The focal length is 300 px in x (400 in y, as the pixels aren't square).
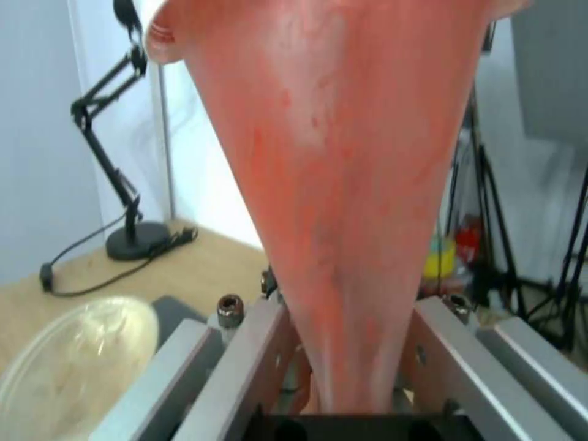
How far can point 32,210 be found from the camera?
0.930 meters

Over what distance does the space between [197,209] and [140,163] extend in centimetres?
22.5

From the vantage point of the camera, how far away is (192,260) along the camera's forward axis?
2.272 ft

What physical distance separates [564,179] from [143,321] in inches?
101.15

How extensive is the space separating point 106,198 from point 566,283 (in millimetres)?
2238

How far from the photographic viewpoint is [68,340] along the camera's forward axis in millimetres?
387

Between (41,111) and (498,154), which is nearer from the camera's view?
(41,111)

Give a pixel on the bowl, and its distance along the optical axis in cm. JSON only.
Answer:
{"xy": [73, 361], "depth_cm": 37.8}

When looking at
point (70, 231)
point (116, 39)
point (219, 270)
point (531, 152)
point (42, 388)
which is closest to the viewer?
point (42, 388)

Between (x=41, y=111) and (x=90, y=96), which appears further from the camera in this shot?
(x=41, y=111)

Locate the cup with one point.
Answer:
(343, 183)

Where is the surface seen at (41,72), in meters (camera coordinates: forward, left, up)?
(0.908, 0.781, 0.343)

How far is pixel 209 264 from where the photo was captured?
0.673 meters

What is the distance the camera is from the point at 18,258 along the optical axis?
914mm

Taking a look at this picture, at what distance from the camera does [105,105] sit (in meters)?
0.682

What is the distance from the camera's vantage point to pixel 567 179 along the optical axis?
1.963 m

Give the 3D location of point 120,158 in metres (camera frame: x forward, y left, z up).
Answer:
(0.969, 0.572, 0.152)

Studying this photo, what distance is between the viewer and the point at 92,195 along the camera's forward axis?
3.542 feet

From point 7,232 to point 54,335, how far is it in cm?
75.3
